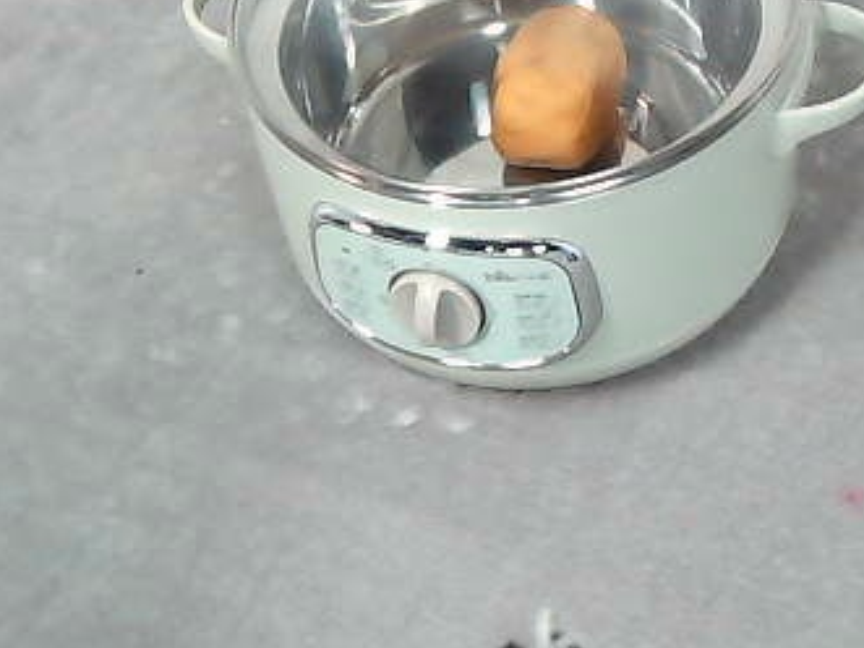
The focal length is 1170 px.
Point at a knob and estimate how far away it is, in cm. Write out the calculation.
Pixel: (434, 307)
Edge pixels: (403, 273), (472, 341)
Span in the image = sqrt((472 - 403)^2 + (341 - 273)^2) = 97 px
True span: about 3.9 cm
Distance from the camera = focal length * true span / span in the image = 1170 * 3.9 / 97 = 47.0 cm
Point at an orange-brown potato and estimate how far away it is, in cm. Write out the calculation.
Pixel: (562, 66)
Edge pixels: (548, 169), (568, 6)
Span in the image = sqrt((568 - 548)^2 + (169 - 6)^2) = 164 px
True span: about 7.4 cm
Distance from the camera = focal length * true span / span in the image = 1170 * 7.4 / 164 = 52.8 cm
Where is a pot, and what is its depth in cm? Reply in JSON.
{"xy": [486, 273], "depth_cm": 44.7}
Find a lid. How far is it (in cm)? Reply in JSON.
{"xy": [364, 45], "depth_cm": 55.6}
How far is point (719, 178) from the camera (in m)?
0.453
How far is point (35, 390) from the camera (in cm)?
56.7
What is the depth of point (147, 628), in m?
0.494
